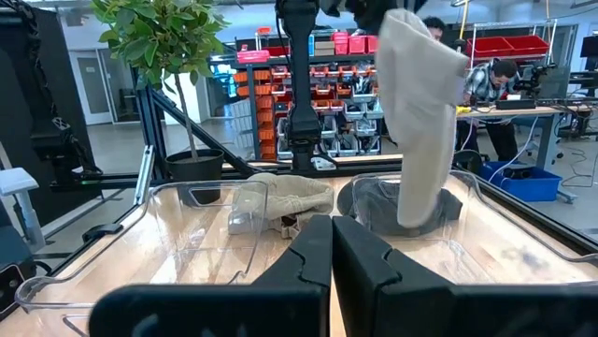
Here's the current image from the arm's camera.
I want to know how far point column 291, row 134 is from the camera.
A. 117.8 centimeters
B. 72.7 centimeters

B. 72.7 centimeters

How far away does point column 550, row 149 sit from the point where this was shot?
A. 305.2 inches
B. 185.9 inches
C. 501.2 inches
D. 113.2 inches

D. 113.2 inches

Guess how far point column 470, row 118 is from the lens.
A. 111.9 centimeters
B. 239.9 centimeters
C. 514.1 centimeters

B. 239.9 centimeters

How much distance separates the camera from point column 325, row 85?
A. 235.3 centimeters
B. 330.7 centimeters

A. 235.3 centimeters

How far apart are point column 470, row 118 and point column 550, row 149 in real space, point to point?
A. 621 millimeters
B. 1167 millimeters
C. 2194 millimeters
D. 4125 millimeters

B. 1167 millimeters

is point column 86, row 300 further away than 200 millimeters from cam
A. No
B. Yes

B. Yes

